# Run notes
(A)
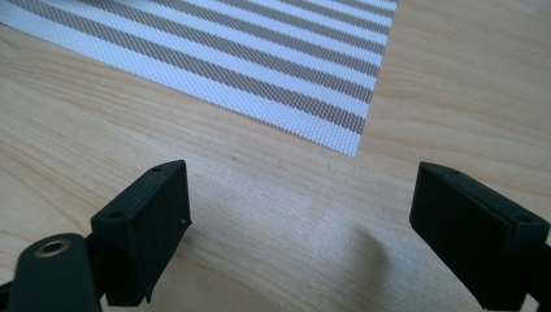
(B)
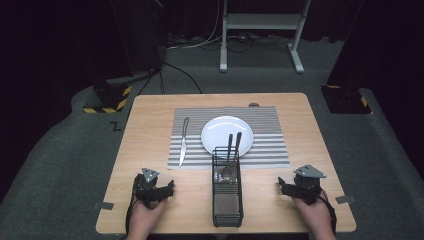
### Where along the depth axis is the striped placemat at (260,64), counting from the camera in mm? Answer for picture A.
159

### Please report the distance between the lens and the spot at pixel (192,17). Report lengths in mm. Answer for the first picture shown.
176

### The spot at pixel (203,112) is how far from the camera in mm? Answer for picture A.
137

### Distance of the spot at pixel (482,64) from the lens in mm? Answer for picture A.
184

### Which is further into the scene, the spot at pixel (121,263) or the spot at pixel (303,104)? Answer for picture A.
spot at pixel (303,104)

